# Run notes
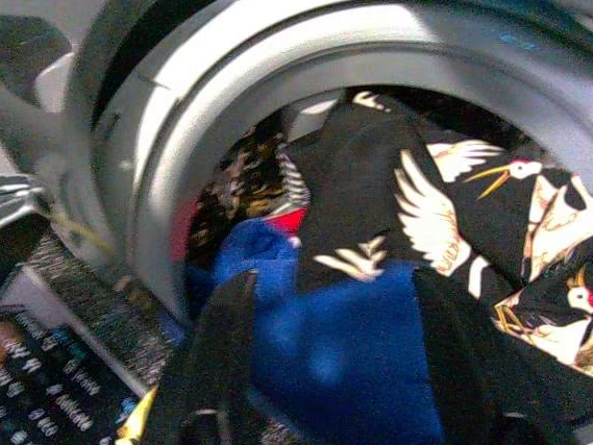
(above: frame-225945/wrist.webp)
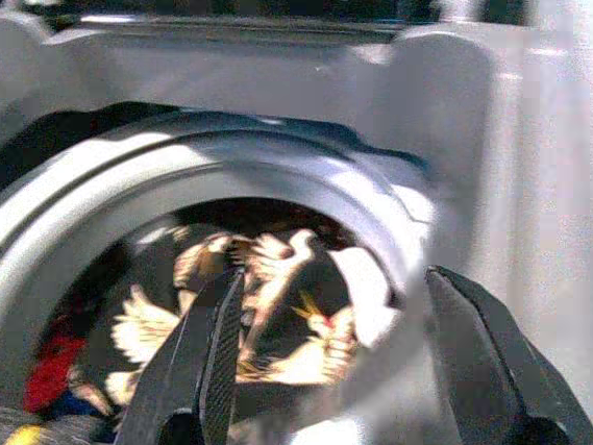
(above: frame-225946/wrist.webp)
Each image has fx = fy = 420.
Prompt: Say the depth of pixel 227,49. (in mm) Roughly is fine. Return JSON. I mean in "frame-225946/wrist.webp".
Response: {"value_mm": 315}

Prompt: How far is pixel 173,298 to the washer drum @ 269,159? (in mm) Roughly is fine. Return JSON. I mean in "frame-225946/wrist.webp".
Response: {"value_mm": 172}

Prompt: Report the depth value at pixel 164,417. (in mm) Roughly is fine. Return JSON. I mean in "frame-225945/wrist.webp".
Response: {"value_mm": 67}

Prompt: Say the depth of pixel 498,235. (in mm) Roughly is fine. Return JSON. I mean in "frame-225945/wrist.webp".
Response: {"value_mm": 320}

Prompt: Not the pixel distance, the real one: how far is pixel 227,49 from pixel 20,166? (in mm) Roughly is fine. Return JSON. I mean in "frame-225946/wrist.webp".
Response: {"value_mm": 245}

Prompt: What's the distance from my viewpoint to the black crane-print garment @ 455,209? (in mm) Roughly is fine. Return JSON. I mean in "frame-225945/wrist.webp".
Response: {"value_mm": 335}

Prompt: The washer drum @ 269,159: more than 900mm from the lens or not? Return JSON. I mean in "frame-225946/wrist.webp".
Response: {"value": false}

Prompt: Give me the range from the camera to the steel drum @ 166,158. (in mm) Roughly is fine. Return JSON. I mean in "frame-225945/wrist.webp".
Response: {"value_mm": 302}

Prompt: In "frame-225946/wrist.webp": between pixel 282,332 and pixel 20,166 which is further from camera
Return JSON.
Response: {"value": "pixel 20,166"}

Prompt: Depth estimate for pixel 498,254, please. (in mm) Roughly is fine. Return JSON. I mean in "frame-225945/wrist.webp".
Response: {"value_mm": 319}

